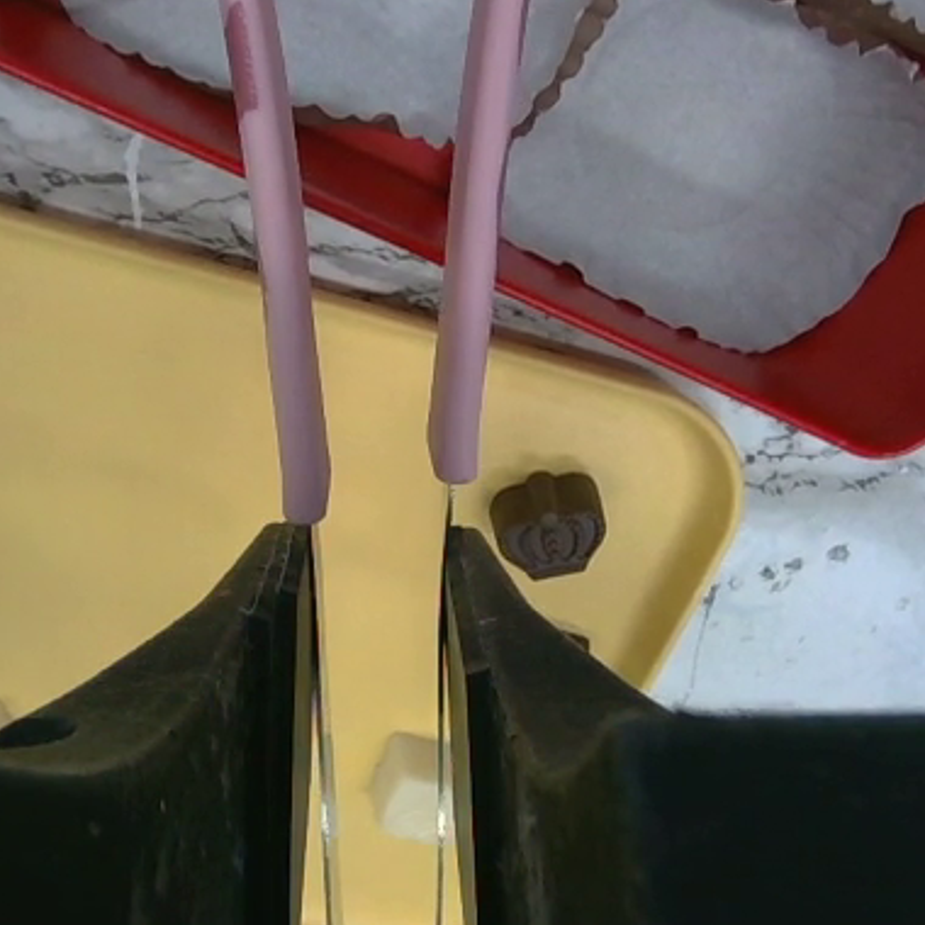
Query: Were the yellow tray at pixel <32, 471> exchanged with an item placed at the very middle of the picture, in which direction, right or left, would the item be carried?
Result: left
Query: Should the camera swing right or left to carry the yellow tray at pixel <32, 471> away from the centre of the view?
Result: right
